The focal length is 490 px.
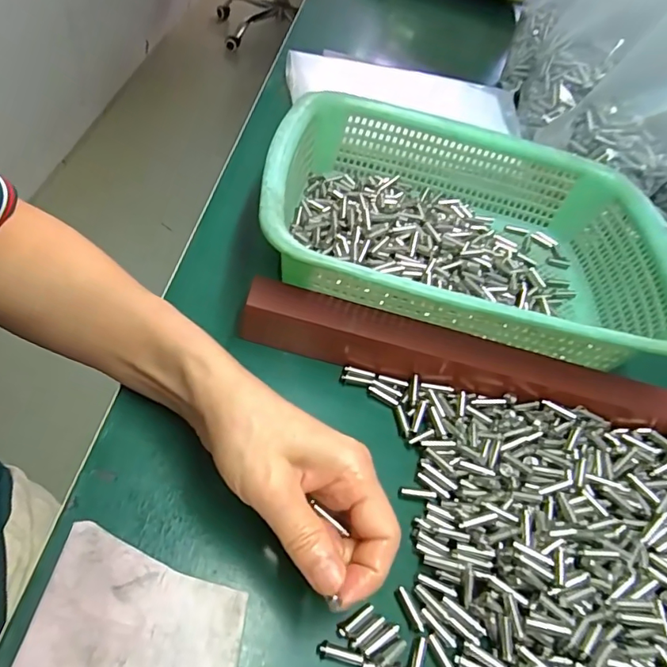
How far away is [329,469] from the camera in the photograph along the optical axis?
0.22m

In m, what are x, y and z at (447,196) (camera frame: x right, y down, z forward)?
(0.105, -0.129, 0.474)

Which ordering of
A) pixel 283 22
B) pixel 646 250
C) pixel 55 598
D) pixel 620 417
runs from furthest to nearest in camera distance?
pixel 283 22
pixel 646 250
pixel 620 417
pixel 55 598

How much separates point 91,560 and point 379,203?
31.5cm

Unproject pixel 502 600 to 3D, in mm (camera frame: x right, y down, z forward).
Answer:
(84, 135, 257)

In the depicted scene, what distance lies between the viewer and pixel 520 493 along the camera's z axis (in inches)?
11.68

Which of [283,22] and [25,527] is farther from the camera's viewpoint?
[283,22]

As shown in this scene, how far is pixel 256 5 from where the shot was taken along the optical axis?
2456 mm

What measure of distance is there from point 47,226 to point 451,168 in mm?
342

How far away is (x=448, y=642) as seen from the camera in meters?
0.25

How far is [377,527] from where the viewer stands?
21.8cm

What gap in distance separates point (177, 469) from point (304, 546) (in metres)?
0.09

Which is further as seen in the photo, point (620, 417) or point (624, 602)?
point (620, 417)

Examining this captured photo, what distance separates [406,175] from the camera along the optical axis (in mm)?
467

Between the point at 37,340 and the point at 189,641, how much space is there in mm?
196

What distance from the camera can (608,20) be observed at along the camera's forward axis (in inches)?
22.07

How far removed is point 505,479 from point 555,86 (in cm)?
49.8

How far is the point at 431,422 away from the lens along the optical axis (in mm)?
323

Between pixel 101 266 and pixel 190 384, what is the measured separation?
0.328 feet

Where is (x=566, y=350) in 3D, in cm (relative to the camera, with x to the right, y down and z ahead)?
(15.0, 1.1, 33.5)

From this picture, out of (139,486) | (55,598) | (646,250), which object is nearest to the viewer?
(55,598)

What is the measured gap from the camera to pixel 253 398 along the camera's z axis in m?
0.23

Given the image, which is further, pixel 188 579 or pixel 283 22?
pixel 283 22
